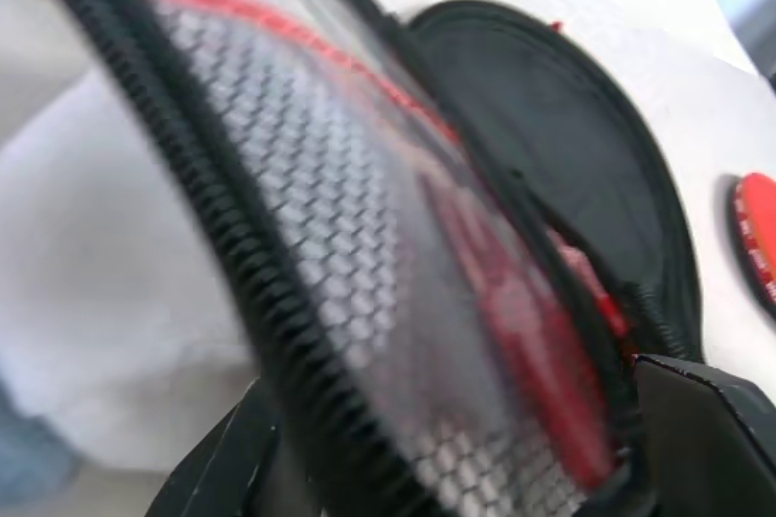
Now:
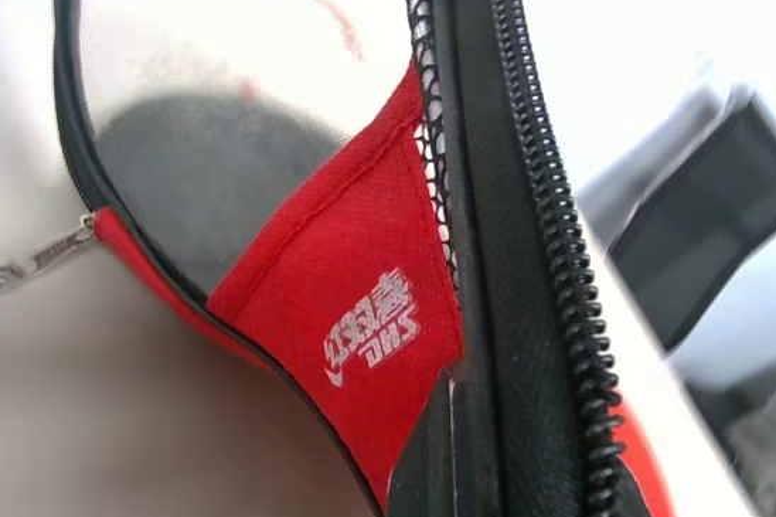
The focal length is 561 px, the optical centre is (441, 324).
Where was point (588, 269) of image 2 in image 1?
moved
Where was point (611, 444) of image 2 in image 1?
on the gripper
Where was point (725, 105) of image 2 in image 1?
out of view
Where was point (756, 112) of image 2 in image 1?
out of view
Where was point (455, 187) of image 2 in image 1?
moved
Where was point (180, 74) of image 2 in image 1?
out of view
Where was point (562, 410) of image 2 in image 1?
on the gripper
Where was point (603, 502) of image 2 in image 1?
on the gripper
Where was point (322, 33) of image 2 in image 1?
out of view
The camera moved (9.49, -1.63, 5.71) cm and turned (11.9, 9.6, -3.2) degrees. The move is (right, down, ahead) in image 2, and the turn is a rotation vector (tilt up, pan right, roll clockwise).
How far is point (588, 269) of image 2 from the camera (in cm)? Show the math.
In image 1: it moved, so can't triangulate
Estimated depth ≈ 7.0 cm
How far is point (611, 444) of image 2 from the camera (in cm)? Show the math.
In image 1: it moves with the camera, so can't triangulate
Estimated depth ≈ 6.6 cm
